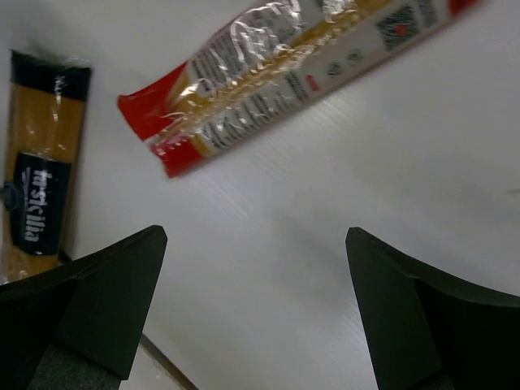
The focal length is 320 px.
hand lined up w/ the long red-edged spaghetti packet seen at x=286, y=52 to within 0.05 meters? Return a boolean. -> true
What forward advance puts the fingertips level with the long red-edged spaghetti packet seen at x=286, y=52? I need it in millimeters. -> About 138 millimeters, forward only.
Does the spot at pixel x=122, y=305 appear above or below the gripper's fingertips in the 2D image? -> The spot at pixel x=122, y=305 appears below the gripper's fingertips in the 2D image.
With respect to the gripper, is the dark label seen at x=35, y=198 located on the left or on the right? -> Confirmed: left.
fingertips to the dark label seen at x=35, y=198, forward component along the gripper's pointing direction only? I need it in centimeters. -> Something like 12.0 centimeters.
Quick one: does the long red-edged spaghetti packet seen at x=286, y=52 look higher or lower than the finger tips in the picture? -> The long red-edged spaghetti packet seen at x=286, y=52 is higher in the picture.
